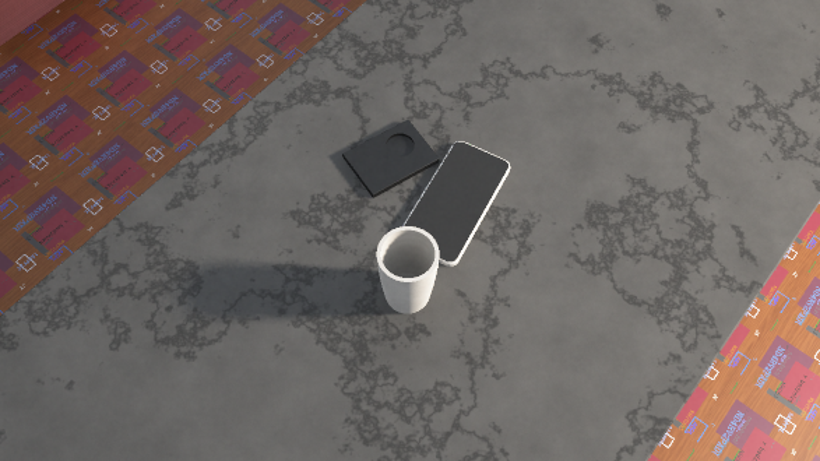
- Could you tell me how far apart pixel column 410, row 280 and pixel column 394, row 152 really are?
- 21.9 cm.
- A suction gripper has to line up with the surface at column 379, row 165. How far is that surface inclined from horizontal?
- 0°.
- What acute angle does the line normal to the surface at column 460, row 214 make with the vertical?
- 0°.
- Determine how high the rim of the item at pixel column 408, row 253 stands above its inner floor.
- 8.4 cm.
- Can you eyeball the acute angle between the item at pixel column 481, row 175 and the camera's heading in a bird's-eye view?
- 27°.
